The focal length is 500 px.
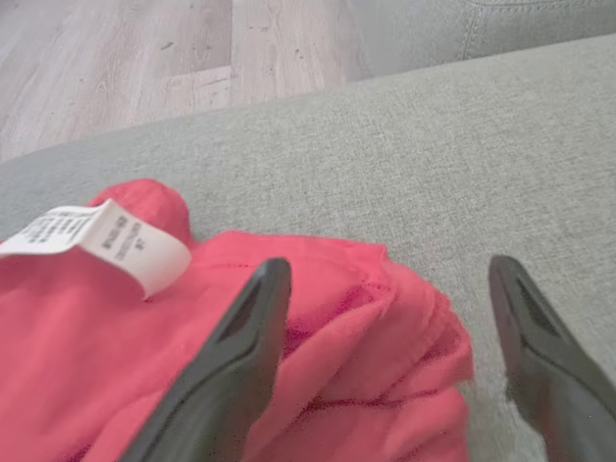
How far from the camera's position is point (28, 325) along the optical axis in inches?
5.69

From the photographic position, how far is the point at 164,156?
0.28 metres

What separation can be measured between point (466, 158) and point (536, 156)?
0.03m

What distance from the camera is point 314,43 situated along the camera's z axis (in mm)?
1088

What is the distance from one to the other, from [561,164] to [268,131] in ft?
0.49

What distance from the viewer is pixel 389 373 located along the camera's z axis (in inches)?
4.70

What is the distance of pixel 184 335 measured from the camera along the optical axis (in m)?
0.14

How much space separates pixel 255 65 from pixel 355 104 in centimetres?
85.5

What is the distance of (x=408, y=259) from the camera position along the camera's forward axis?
0.18 metres

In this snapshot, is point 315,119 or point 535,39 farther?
point 535,39

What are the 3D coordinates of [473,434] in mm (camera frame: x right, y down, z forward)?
(47, 59, 137)

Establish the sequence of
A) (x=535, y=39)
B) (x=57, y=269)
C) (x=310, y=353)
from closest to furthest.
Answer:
(x=310, y=353) < (x=57, y=269) < (x=535, y=39)

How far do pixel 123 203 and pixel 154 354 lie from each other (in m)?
0.08

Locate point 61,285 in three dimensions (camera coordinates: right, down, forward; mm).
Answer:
(-68, 15, 152)

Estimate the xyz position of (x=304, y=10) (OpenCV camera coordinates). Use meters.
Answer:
(-0.005, -0.525, 1.204)

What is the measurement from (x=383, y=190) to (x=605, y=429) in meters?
0.16

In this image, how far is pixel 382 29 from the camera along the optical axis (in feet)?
1.95

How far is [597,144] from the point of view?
0.20 meters

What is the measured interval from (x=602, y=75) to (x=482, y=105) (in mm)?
67

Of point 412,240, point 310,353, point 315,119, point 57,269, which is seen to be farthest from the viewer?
point 315,119

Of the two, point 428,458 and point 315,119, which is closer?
point 428,458

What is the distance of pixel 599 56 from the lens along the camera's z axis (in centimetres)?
25.3

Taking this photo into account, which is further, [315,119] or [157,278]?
[315,119]
